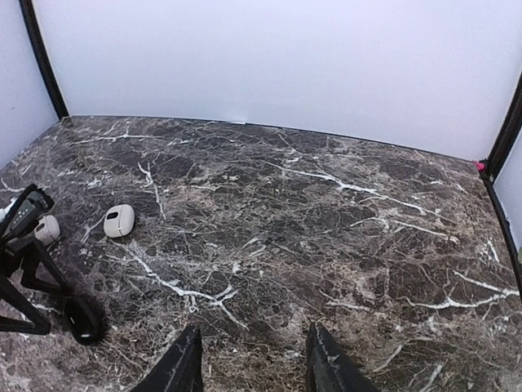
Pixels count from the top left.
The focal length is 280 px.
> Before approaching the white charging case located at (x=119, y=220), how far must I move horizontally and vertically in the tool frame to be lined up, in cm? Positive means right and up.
-18.5, -9.5
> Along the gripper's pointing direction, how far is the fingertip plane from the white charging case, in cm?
24.3
